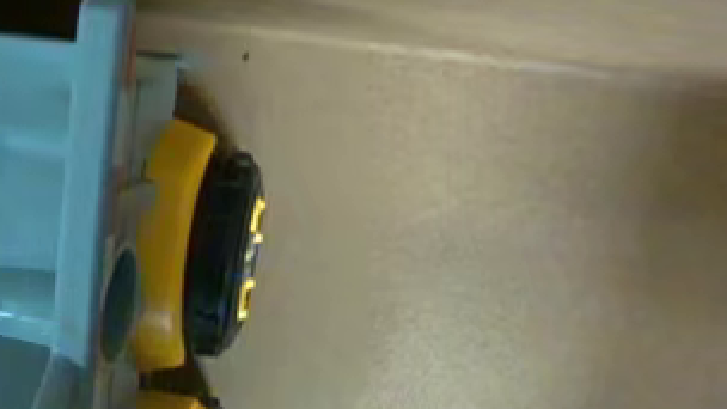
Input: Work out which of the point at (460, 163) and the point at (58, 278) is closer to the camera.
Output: the point at (58, 278)
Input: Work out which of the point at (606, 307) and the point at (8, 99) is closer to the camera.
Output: the point at (8, 99)
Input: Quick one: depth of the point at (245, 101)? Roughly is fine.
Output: 14 cm
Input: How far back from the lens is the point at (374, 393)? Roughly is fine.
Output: 15 cm
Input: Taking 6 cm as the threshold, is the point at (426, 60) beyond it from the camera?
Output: yes
